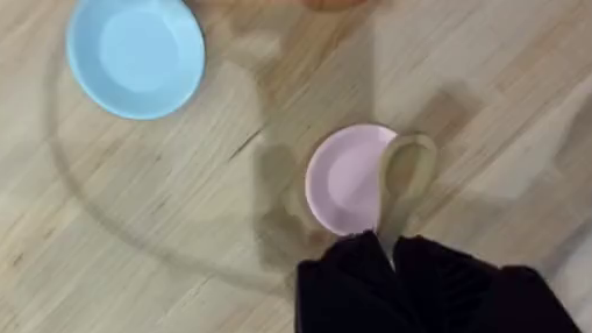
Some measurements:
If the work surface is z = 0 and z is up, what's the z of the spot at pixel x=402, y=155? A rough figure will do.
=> 11 cm
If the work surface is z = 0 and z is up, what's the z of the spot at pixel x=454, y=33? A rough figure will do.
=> 0 cm
